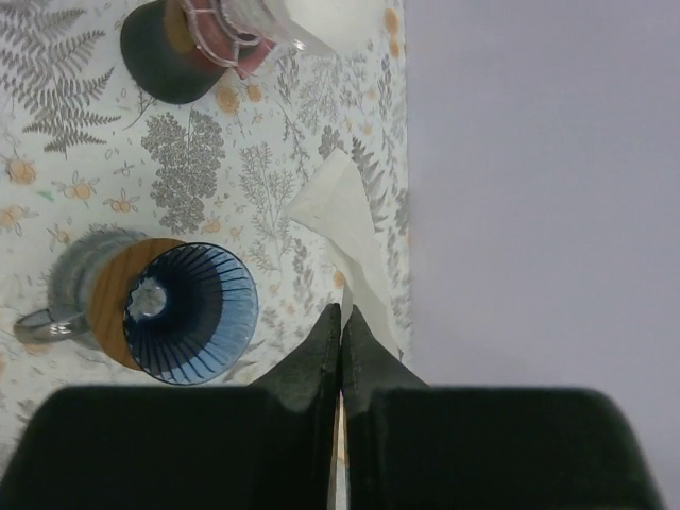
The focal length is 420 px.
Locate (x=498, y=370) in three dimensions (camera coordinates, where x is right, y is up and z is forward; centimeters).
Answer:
(24.5, -17.5, 65.6)

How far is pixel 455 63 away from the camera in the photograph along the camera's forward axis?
2.139ft

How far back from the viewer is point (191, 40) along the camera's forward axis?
32.3 cm

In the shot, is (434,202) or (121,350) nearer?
(121,350)

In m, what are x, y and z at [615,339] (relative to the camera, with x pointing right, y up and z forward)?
(0.357, -0.105, 0.542)

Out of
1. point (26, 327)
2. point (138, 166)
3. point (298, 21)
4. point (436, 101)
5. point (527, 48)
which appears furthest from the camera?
point (436, 101)

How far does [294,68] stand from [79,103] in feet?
0.869

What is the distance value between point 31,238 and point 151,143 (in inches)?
5.30

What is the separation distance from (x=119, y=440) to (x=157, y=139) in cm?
43.2

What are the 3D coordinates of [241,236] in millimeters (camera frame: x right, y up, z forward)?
(-119, 27, 483)

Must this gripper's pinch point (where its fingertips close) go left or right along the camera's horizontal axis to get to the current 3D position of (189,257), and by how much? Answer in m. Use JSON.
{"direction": "left", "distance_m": 0.107}

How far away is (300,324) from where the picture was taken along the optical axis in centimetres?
55.5

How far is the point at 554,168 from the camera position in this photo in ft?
1.875

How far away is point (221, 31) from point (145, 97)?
0.464 feet

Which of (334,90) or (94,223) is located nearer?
(94,223)

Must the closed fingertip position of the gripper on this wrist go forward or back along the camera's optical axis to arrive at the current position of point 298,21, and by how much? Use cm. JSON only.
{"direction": "forward", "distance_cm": 8.9}

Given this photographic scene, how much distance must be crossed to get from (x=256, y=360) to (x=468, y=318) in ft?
1.173

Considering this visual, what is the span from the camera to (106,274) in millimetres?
281

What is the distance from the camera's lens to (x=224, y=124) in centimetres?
46.0

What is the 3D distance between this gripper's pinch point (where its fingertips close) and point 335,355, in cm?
5.4

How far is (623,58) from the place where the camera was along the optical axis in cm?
50.5

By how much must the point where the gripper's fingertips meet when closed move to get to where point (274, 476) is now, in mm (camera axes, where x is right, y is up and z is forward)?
(-5, 0, -112)

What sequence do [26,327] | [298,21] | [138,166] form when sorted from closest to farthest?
[298,21] → [26,327] → [138,166]

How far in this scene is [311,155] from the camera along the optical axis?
0.557 metres

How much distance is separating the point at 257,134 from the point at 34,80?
21.8 centimetres

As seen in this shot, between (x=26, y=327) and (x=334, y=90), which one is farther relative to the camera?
(x=334, y=90)

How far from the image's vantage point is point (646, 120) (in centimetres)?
49.6
